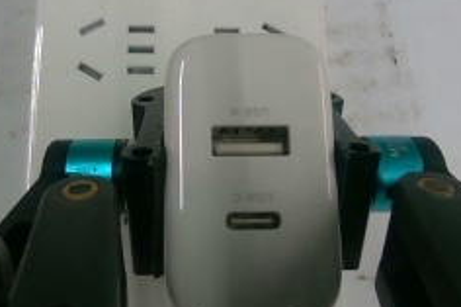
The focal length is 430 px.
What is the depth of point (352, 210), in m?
0.086
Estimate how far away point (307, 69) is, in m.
0.091
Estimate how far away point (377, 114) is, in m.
0.157
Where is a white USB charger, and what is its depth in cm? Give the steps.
Location: (252, 184)
Edge pixels: (167, 180), (333, 180)
Apparent size = 333 − 167 = 166 px
Real size ≈ 3.4 cm
Distance from the camera = focal length × real size ÷ apparent size = 430 × 3.4 ÷ 166 = 8.8 cm
